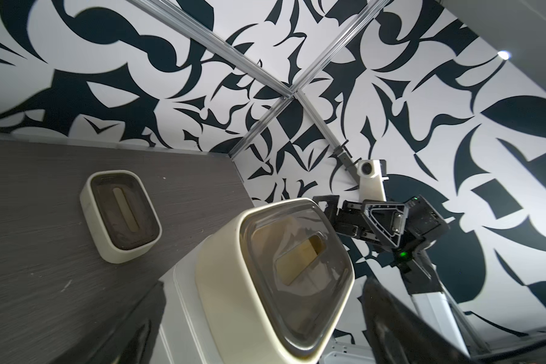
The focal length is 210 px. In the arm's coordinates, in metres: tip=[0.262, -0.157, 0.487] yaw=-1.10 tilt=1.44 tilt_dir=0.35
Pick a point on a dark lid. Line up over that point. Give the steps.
Dark lid: at (294, 254)
Spot straight below the gripper: below the picture
Offset right in the picture ≈ 0.081 m
Offset up in the picture ≈ 0.073 m
Picture right, in the arm's axes = (cos(yaw), sin(yaw)) = (cos(-1.10), sin(-1.10)) = (0.454, -0.891)
Picture up, in the arm's axes = (-sin(yaw), cos(yaw)) = (0.891, 0.454)
Move = offset right * picture right + offset up * picture up = 0.081 * (0.454, -0.891) + 0.073 * (0.891, 0.454) = (0.102, -0.039) m
Goal = tip + move = (0.262, -0.157) + (0.102, -0.039) = (0.364, -0.196) m
Distance to move = sqrt(0.102^2 + (-0.039)^2) = 0.109 m
Lined up before moving (within 0.02 m)? 0.109 >= 0.02, so no
